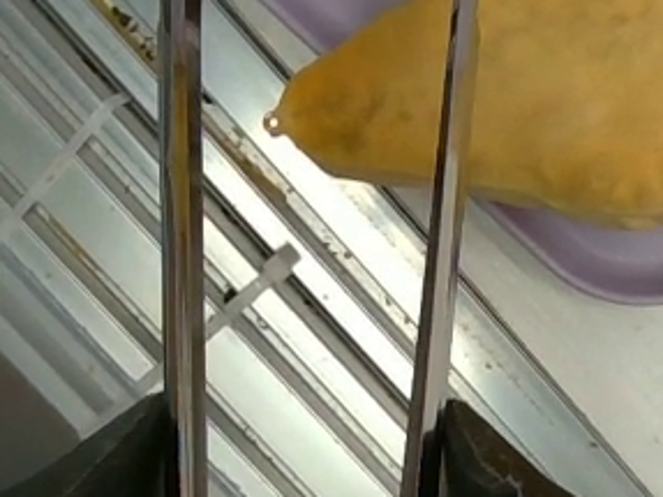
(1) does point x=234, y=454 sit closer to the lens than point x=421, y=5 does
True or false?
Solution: false
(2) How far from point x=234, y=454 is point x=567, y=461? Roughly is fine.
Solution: 0.11 metres
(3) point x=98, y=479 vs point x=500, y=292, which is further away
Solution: point x=500, y=292
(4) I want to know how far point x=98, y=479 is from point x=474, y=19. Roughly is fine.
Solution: 0.14 metres
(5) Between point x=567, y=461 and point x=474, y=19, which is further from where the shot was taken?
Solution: point x=567, y=461
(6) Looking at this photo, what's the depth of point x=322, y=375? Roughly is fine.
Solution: 0.29 metres
